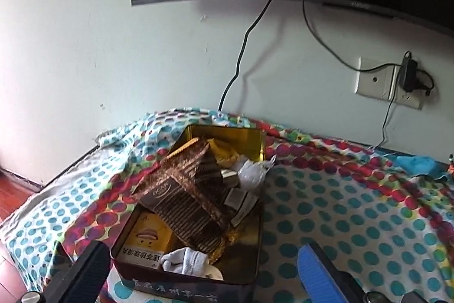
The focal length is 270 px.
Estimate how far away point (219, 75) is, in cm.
62.8
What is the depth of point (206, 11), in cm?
55.3
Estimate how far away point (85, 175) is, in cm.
73.9
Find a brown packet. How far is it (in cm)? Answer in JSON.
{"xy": [187, 190], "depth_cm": 28.8}
